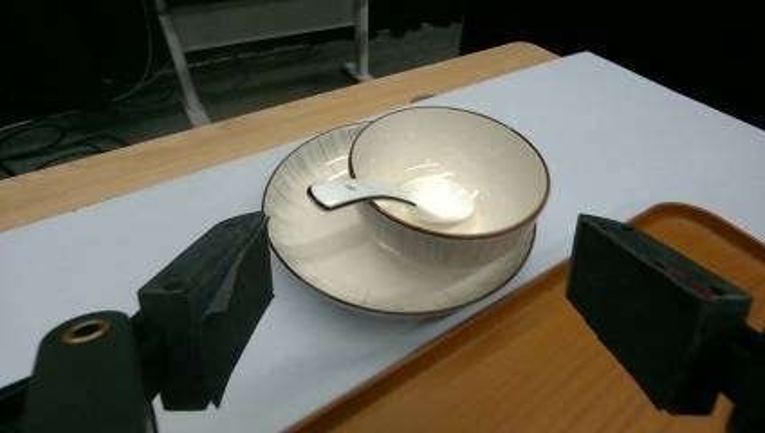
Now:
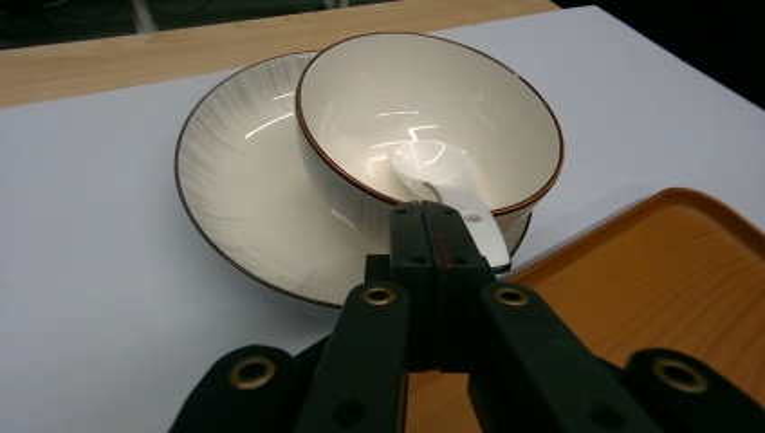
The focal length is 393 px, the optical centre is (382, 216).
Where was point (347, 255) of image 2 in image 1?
[392, 275]
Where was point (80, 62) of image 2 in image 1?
[174, 150]
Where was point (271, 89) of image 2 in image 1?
[322, 157]
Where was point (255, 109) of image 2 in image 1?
[312, 173]
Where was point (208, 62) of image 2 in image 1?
[267, 139]
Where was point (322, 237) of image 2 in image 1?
[372, 266]
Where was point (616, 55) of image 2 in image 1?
[609, 92]
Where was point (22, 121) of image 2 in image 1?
[147, 200]
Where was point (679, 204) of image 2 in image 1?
[672, 216]
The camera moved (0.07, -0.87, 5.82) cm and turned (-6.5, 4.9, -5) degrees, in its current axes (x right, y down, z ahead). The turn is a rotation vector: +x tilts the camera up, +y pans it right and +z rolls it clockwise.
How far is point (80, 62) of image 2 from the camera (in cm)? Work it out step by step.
Match in image 1: (174, 150)
Lens distortion: small
Corrected for the turn = (174, 150) rotated by (6.5, -4.9, 5) degrees = (131, 77)
Shift in x = 131 − 80 = 51 px
Pixels from centre = 131 − 382 = -251 px
Depth = (focal length × move right − pixels from centre × move ahead) / shift = (393 × 0.07 − (-251) × 5.82) / 51 = (27.51 − (-1460.82)) / 51 = 1488.33 / 51 = 29.2 cm
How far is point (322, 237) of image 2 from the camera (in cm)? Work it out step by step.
Match in image 1: (372, 266)
Lens distortion: small
Corrected for the turn = (372, 266) rotated by (6.5, -4.9, 5) degrees = (336, 219)
Shift in y = 219 − 237 = -18 px
Pixels from centre = 219 − 216 = 3 px
Depth = (focal length × move down − pixels from centre × move ahead) / shift = (393 × (-0.87) − 3 × 5.82) / (-18) = (-341.91 − 17.46) / (-18) = -359.37 / (-18) = 20.0 cm
